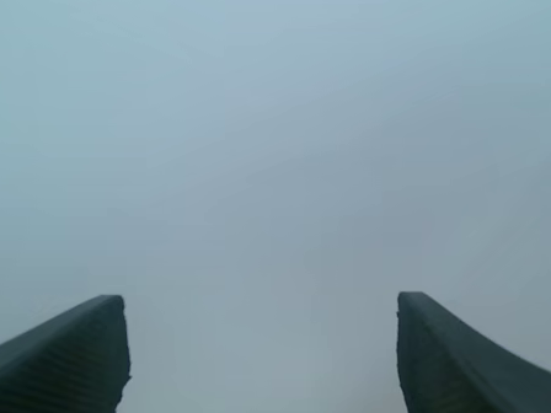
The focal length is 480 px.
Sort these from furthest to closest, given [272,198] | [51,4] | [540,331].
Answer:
[540,331] > [272,198] > [51,4]

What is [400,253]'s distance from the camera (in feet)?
1.298

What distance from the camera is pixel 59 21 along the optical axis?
0.304m

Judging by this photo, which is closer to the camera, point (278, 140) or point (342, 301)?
point (278, 140)

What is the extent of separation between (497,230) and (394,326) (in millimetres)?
124

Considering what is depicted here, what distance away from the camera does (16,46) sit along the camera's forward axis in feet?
1.001

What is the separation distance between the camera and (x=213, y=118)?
33.6 cm

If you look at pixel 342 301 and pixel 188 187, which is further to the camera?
pixel 342 301

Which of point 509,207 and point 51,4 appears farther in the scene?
point 509,207

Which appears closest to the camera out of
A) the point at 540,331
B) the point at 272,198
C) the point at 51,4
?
the point at 51,4

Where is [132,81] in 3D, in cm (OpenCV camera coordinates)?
(-9.4, -8.3, 32.1)

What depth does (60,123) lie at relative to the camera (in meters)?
0.322

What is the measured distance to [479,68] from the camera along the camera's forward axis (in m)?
0.357

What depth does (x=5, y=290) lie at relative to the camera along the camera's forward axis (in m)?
0.350

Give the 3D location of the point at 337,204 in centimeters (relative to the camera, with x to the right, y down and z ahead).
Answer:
(4.9, -0.2, 37.2)

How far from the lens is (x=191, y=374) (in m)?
0.397

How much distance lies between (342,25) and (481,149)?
0.504ft

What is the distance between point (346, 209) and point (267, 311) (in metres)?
0.104

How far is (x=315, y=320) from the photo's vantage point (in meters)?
0.401

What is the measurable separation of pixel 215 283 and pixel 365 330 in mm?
139

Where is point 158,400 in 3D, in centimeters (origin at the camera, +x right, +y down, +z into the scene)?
(-9.5, 15.7, 39.9)

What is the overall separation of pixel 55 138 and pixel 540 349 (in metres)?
0.469

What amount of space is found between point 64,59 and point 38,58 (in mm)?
15
